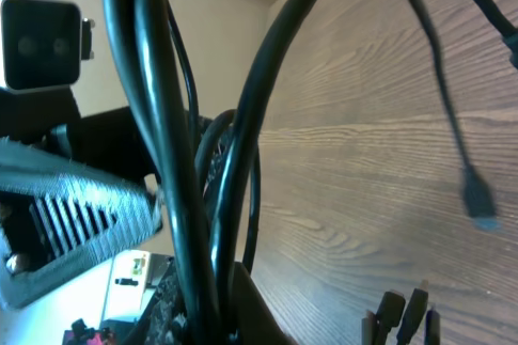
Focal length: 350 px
Work out how long the plug at (477, 199) is. No need to be exact. Spell it out. Six centimetres.
The plug at (477, 199) — depth? No need to be exact. Spell it out. Thirty-two centimetres.
